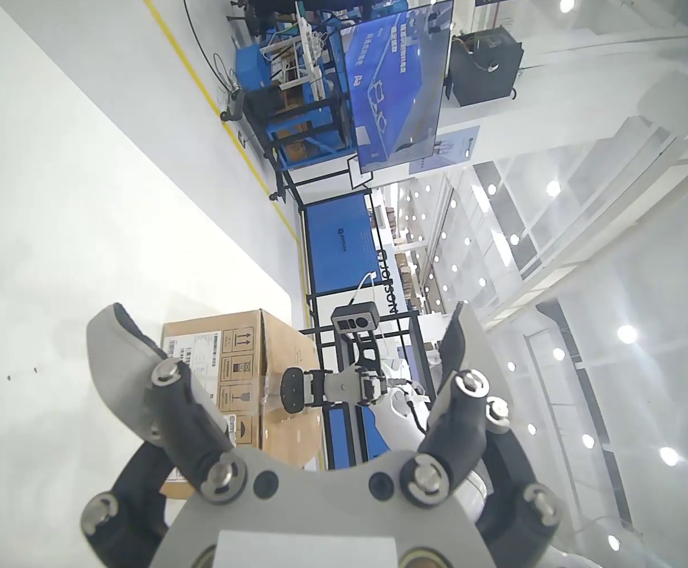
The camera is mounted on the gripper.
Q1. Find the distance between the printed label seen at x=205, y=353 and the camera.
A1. 0.36 meters

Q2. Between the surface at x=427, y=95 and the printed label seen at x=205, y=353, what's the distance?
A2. 2.97 meters

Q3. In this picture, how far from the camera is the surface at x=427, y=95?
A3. 2.52 meters

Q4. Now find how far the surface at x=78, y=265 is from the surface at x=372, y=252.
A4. 3.62 meters

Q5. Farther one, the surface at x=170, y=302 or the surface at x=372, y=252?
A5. the surface at x=372, y=252

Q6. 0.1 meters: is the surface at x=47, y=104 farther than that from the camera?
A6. yes

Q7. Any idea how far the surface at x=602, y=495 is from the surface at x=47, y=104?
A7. 5.79 meters

